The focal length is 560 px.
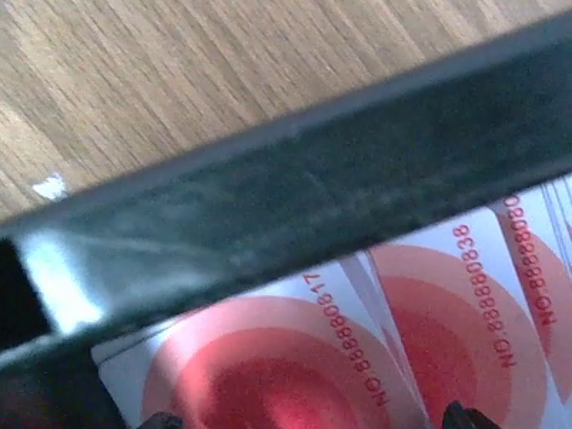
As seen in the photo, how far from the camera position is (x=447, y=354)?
3.87 inches

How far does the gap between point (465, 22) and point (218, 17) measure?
48 mm

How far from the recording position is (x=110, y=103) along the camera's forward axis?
112 millimetres

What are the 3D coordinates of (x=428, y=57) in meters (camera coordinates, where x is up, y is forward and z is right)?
(0.031, 0.110, 0.028)

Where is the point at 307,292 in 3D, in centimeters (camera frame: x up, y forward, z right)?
(-1.4, 10.1, 0.4)

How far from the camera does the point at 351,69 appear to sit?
110 millimetres

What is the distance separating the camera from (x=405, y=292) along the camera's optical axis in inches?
3.84

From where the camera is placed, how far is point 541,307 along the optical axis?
0.097 meters

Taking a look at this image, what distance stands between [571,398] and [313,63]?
0.263 feet

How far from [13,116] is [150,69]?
2.9 centimetres

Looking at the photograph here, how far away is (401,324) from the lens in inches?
3.88

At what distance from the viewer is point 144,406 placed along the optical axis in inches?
4.19

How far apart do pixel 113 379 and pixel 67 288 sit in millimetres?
77

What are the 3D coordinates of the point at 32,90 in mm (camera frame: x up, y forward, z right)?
(24, 112, -49)

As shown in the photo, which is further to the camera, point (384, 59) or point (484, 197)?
point (384, 59)

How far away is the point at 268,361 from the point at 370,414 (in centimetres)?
2.1

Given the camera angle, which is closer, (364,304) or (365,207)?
(365,207)

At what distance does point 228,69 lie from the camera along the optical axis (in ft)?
0.364

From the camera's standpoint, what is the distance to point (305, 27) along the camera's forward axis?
0.110m

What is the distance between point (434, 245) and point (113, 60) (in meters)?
0.071
